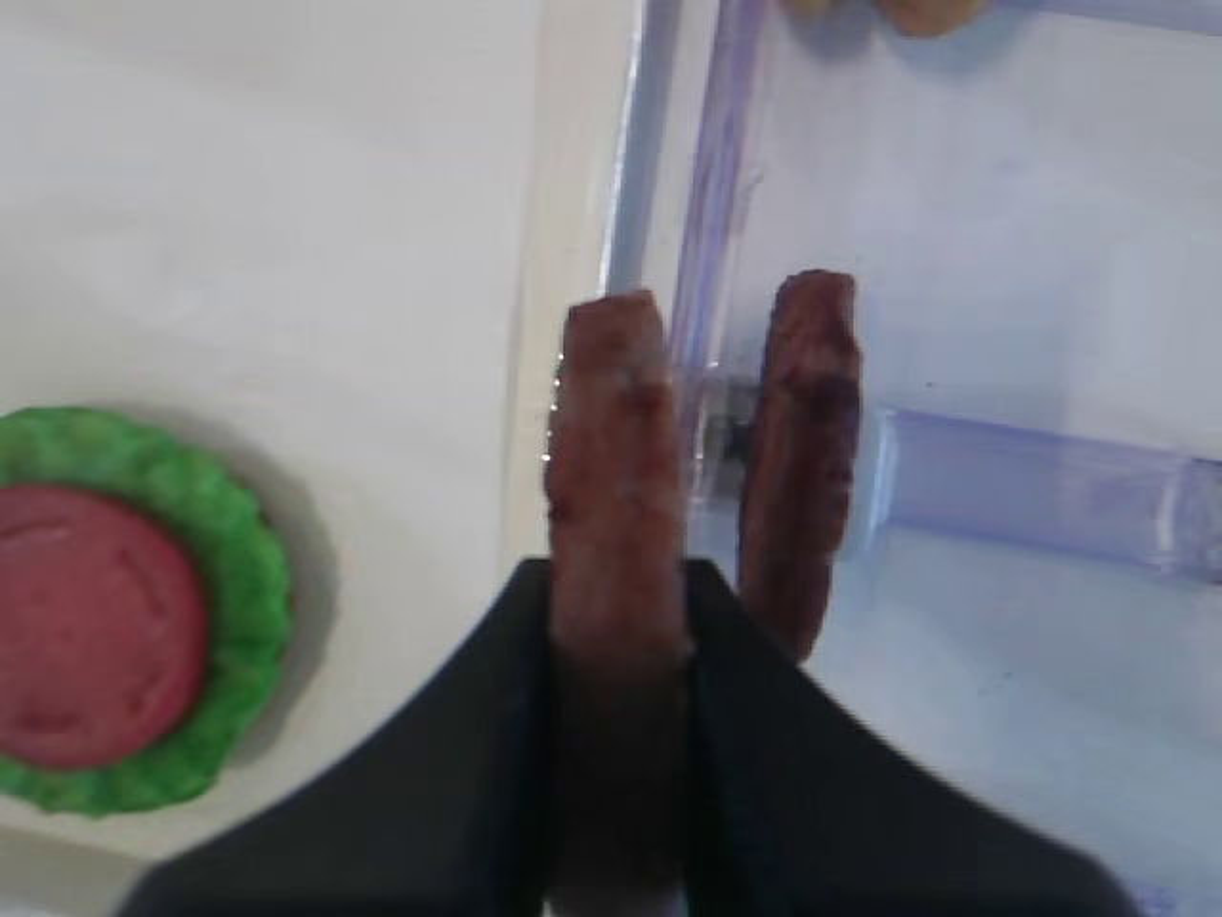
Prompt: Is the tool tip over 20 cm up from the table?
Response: no

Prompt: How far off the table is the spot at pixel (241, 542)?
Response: approximately 1.9 cm

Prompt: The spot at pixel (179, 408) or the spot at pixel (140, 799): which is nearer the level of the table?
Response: the spot at pixel (179, 408)

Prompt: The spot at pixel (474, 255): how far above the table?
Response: approximately 0.0 cm

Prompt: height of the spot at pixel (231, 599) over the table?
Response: approximately 2.0 cm

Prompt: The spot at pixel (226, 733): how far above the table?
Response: approximately 2.6 cm

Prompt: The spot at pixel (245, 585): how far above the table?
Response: approximately 2.0 cm

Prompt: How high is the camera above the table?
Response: approximately 26.7 cm

